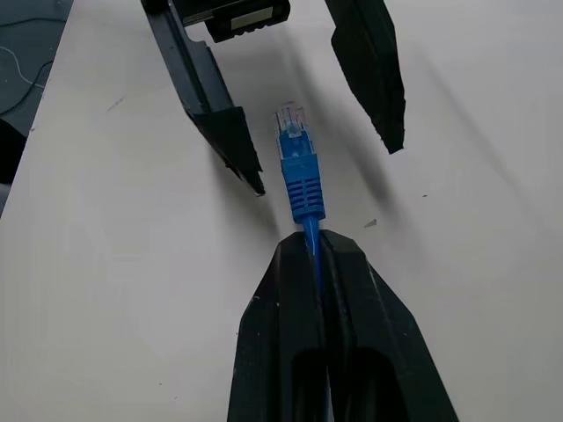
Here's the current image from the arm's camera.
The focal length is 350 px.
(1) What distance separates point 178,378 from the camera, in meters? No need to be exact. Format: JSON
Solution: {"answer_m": 0.12}
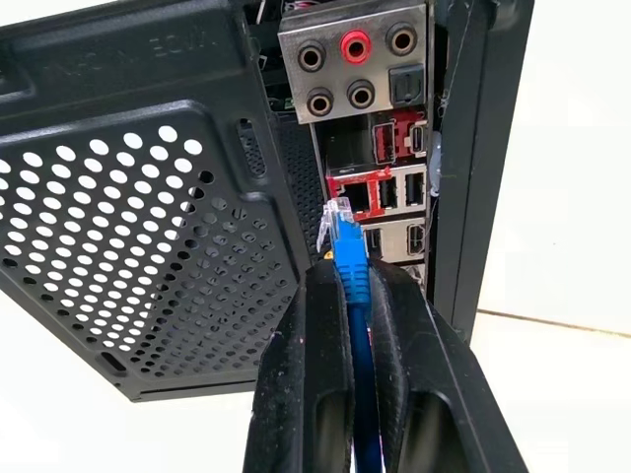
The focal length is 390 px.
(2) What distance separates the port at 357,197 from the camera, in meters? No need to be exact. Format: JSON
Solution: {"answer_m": 0.13}
